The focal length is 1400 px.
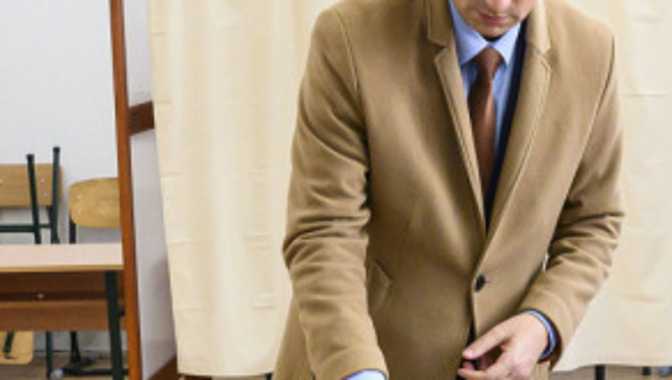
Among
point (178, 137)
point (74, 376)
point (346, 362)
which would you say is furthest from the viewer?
point (74, 376)

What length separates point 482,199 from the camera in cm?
183

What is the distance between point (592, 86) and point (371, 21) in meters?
0.31

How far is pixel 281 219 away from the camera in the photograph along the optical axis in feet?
13.0

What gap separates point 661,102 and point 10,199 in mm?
3205

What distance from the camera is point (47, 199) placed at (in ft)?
19.8

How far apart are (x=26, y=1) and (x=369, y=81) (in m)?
4.46

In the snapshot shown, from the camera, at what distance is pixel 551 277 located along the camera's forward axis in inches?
73.7

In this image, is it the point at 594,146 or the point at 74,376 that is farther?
the point at 74,376

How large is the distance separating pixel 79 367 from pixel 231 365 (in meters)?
1.98

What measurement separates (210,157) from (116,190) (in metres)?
1.86

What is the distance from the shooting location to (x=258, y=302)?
4029 millimetres

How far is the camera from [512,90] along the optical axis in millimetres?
1863

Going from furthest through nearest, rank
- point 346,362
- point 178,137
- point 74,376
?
1. point 74,376
2. point 178,137
3. point 346,362

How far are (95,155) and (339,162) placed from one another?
4.36 m

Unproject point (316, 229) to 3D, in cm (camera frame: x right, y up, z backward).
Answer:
(-2, -5, -181)

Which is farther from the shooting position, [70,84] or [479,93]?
[70,84]

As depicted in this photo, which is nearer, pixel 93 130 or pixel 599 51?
pixel 599 51

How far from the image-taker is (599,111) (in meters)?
1.90

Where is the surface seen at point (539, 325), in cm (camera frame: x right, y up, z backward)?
(27, -18, -181)

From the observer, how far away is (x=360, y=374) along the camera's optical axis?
5.44 ft

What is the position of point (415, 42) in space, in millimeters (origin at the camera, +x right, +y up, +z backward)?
(104, 191, -1829)

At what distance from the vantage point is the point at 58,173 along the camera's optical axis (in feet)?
19.7
